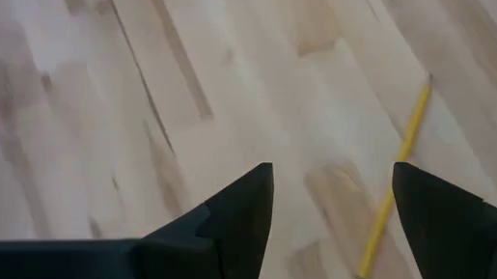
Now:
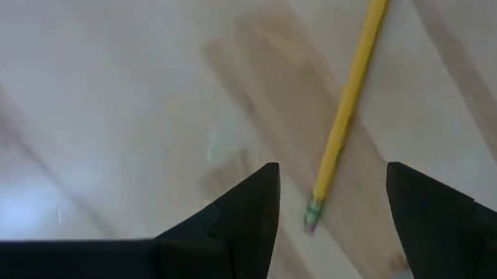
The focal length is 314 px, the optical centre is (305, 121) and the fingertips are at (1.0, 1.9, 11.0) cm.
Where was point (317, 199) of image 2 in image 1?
out of view
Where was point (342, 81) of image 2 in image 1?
[379, 207]
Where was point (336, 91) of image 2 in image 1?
[375, 212]
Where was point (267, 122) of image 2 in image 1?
[334, 223]
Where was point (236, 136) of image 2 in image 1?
[314, 230]
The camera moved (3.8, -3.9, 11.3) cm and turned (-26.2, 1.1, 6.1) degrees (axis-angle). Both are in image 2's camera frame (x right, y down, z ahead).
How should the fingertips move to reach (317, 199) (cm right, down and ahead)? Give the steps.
In image 1: out of view, so can't triangulate
Depth by eye: about 15.3 cm
Right of the camera = (x - centre x) * depth / focal length = (317 - 305) * 15.3 / 314 = 0.6 cm
Down from the camera = (y - centre y) * depth / focal length = (199 - 121) * 15.3 / 314 = 3.8 cm
From the fingertips = (right, down, depth) - fingertips = (0.6, 3.8, 15.3) - (1.0, 1.9, 11.0) = (-0.4, 1.9, 4.3) cm
Between the fingers? no
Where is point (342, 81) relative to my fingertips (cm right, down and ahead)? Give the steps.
In image 1: (379, 207)
Lens distortion: small
With the camera's turn undone = (379, 207) rotated by (26.2, -1.1, -6.1) degrees = (373, 53)
Disparity in x = 373 - 342 = 31 px
Pixels from centre = 373 - 305 = 68 px
Depth = (focal length * move right - pixels from centre * move ahead) / disparity = (314 * 3.8 - 68 * 11.3) / 31 = (1193.2 - 768.4) / 31 = 424.8 / 31 = 13.7 cm
Right of the camera = (x - centre x) * depth / focal length = (342 - 305) * 13.7 / 314 = 1.6 cm
Down from the camera = (y - centre y) * depth / focal length = (81 - 121) * 13.7 / 314 = -1.7 cm
From the fingertips = (right, down, depth) - fingertips = (1.6, -1.7, 13.7) - (1.0, 1.9, 11.0) = (0.6, -3.6, 2.7) cm
Between the fingers? no
